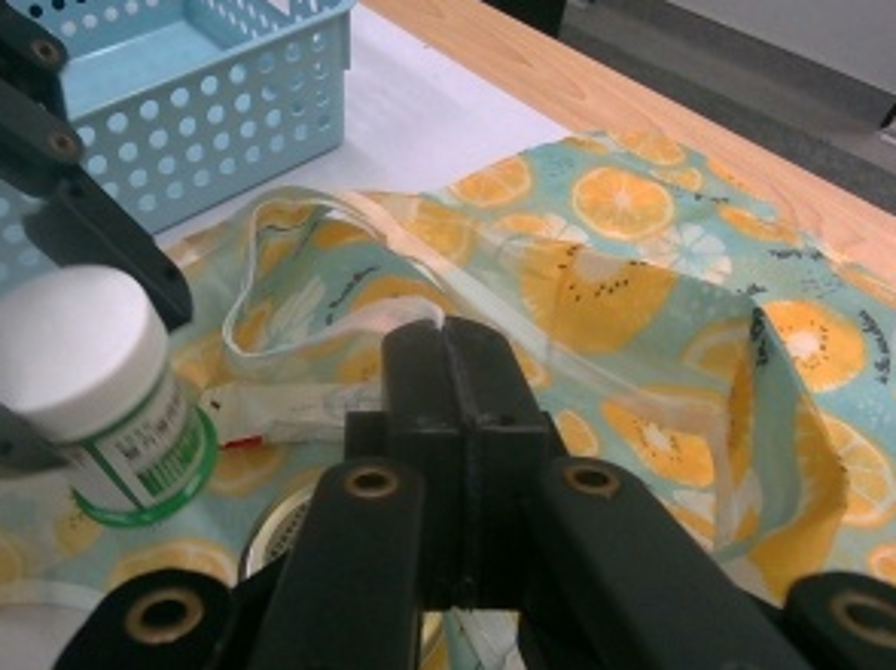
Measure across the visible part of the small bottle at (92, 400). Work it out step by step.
Physical span ≈ 3.1 cm
Opposite edges: (49, 438), (167, 336)
Span in the image = sqrt((167 - 49)^2 + (438 - 336)^2) = 156 px
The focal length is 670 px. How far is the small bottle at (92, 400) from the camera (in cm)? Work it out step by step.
Distance = focal length * physical span / span in the image = 670 * 3.1 / 156 = 13.3 cm
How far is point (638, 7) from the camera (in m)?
1.649
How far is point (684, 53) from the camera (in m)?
1.569
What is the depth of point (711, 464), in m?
0.243
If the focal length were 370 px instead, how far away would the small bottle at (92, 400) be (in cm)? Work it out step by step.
Distance = focal length * physical span / span in the image = 370 * 3.1 / 156 = 7.4 cm
